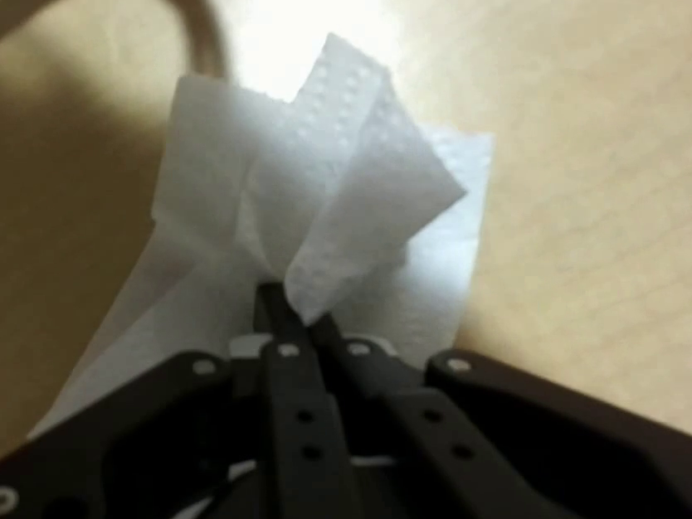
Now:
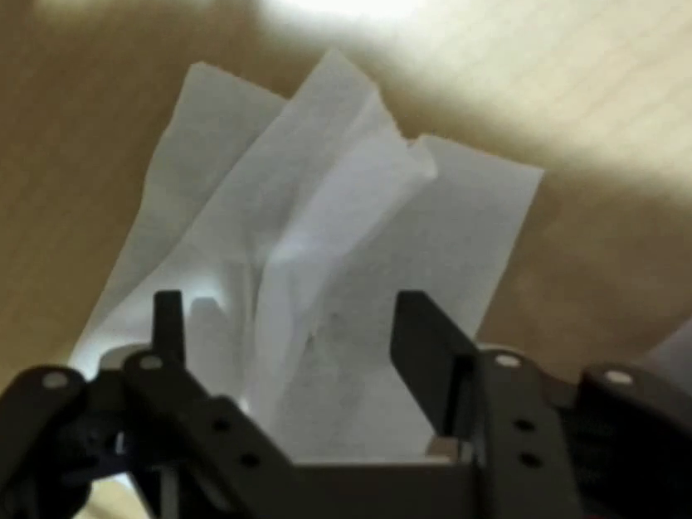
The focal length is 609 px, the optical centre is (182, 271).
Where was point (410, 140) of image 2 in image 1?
moved
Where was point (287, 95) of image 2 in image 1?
moved
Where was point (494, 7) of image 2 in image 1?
[620, 181]
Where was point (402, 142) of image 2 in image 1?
moved
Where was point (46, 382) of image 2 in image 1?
on the gripper
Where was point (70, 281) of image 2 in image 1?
[78, 352]
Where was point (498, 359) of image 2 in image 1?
on the gripper
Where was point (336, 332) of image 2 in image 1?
hidden
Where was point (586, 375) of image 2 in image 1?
on the gripper
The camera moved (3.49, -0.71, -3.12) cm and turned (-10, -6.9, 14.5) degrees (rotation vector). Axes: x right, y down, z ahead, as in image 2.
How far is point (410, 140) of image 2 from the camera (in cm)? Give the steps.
Same point in image 1: it moved, so can't triangulate
Depth by eye ≈ 18.5 cm
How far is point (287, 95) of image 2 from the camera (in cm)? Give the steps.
Same point in image 1: it moved, so can't triangulate
Depth by eye ≈ 19.0 cm
